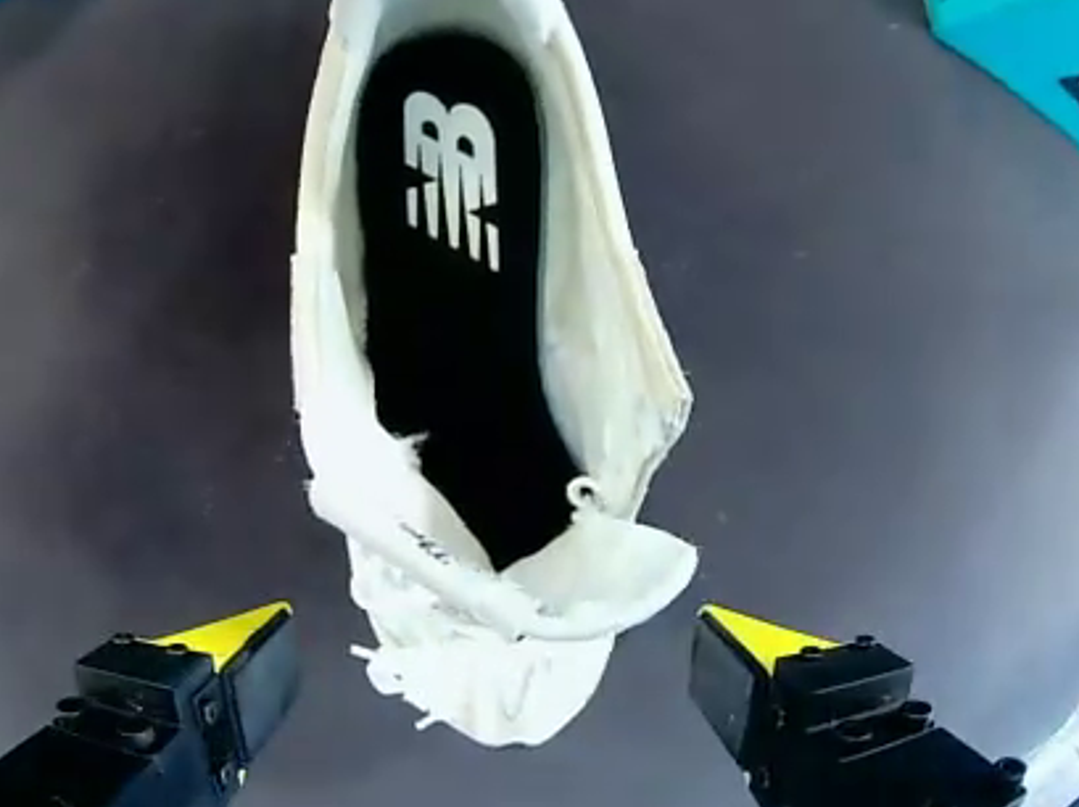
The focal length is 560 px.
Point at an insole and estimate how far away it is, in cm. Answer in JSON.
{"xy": [449, 149], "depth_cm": 16.0}
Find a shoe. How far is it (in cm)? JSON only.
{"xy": [492, 386], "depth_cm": 18.6}
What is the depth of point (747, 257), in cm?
21.1
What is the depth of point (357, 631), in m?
0.251
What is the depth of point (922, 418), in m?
0.233
